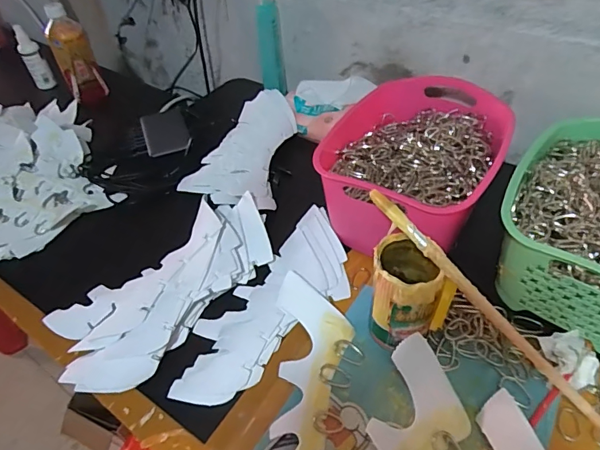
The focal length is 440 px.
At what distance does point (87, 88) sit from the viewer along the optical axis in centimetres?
84.1

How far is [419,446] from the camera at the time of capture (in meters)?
0.41

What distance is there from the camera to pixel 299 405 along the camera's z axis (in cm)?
43.5

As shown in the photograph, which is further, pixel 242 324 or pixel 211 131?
pixel 211 131

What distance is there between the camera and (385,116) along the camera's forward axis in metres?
0.62

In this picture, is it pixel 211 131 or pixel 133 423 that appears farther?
pixel 211 131

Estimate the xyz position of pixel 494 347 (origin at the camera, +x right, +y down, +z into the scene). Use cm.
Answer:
(20.4, 12.8, 47.0)

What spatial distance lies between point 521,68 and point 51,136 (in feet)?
2.29

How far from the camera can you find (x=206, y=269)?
523 millimetres

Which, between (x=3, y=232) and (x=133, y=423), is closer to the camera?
(x=133, y=423)

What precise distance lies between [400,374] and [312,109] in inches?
17.96

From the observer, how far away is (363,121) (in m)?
0.60

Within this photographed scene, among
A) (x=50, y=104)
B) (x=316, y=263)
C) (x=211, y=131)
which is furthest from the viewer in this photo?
(x=50, y=104)

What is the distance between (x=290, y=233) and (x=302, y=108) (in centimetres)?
25.7

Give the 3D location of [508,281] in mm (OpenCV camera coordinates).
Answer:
(229, 61, 486)

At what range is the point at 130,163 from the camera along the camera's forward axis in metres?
0.69

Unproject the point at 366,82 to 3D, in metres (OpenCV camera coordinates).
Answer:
(0.113, -0.245, 0.739)

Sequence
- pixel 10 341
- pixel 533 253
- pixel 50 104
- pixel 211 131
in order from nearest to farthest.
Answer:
pixel 533 253
pixel 211 131
pixel 50 104
pixel 10 341

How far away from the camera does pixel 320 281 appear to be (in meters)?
0.53

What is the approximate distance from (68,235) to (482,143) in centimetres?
58.2

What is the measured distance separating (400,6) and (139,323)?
55.1cm

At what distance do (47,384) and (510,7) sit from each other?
1397mm

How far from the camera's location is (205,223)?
0.57m
